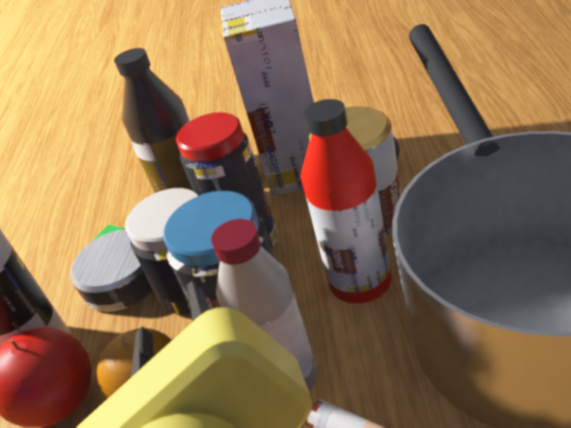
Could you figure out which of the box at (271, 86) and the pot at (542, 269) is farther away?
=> the box
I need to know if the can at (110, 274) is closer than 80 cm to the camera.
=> yep
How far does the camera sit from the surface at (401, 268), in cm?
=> approx. 42.2 cm
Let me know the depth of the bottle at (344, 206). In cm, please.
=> approx. 47.7 cm
